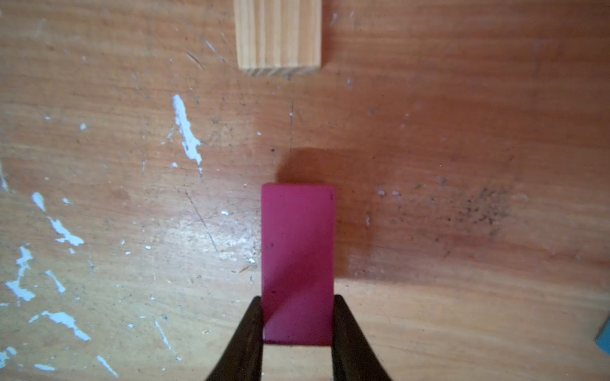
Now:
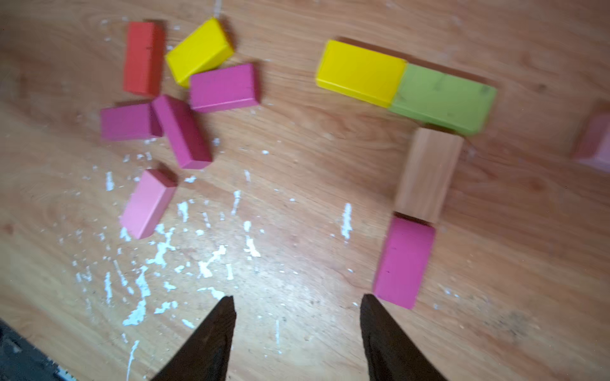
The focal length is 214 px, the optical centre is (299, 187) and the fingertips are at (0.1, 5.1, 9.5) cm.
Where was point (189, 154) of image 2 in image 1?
out of view
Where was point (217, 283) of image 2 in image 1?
[48, 302]
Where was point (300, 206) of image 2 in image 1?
[102, 133]
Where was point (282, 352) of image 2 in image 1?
[183, 358]
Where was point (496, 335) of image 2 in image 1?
[464, 231]
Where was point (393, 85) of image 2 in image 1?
out of view
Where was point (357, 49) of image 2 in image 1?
out of view
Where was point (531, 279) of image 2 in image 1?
[507, 120]
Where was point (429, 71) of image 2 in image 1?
out of view
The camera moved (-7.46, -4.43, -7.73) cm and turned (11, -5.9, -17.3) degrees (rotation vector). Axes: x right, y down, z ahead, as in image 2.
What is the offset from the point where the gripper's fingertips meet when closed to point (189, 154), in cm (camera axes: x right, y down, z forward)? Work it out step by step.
Same point in image 1: out of view, so can't triangulate
Depth by eye ≈ 18.3 cm
Right of the camera ≈ -9.4 cm
Down from the camera ≈ -2.6 cm
From the fingertips = (right, down, depth) − fingertips = (-9.4, -2.6, 18.3) − (0.1, 5.1, 9.5) = (-9.5, -7.7, 8.8) cm
Would the fingertips close on that exact spot? no
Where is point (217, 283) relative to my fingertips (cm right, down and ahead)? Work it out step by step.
Same point in image 1: (48, 302)
Lens distortion: small
Without the rotation = (48, 302) rotated by (-11, 5.9, 17.3) degrees = (50, 264)
Shift in x = 50 − 217 = -167 px
Pixels from centre = 50 − 299 = -249 px
Depth = (focal length × move right − pixels from centre × move ahead) ÷ shift = (214 × (-7.46) − (-249) × (-7.73)) ÷ (-167) = (-1596.44 − 1924.77) ÷ (-167) = -3521.21 ÷ (-167) = 21.1 cm
Right of the camera ≈ -8.1 cm
Down from the camera ≈ 8.8 cm
From the fingertips = (right, down, depth) − fingertips = (-8.1, 8.8, 21.1) − (0.1, 5.1, 9.5) = (-8.2, 3.7, 11.6) cm
Would the fingertips close on that exact spot? no
